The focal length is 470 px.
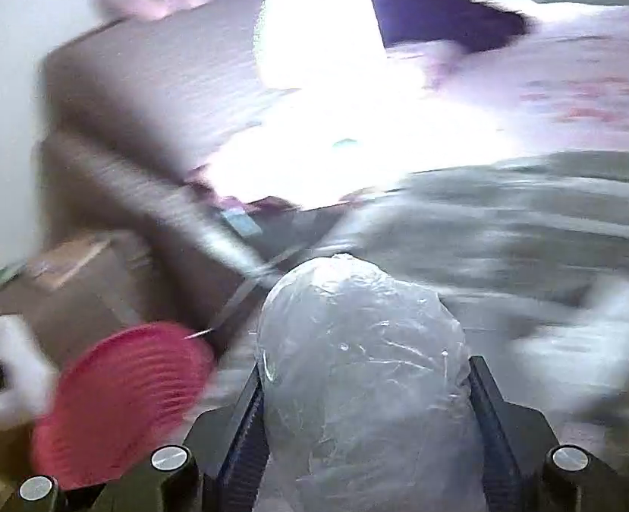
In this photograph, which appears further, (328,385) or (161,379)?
(161,379)

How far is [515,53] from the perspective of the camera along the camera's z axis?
1.196 metres

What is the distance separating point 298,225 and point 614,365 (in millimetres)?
704

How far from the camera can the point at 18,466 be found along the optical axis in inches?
41.34

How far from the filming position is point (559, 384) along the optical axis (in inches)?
7.72

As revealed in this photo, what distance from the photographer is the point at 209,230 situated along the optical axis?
3.123ft

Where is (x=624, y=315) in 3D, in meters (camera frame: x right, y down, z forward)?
(0.147, 0.029, 0.186)

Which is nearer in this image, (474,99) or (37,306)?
(37,306)

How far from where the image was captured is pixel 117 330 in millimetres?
983

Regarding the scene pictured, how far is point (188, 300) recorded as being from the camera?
1096 mm

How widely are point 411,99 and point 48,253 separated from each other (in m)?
0.981

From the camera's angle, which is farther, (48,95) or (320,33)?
(48,95)

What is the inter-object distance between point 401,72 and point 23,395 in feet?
3.556

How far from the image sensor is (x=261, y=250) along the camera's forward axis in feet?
3.023

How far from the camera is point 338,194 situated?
808 mm

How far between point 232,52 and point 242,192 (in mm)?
477

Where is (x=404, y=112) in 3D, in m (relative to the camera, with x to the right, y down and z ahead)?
(0.195, -0.321, 1.000)

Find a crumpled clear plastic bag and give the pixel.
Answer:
(368, 404)
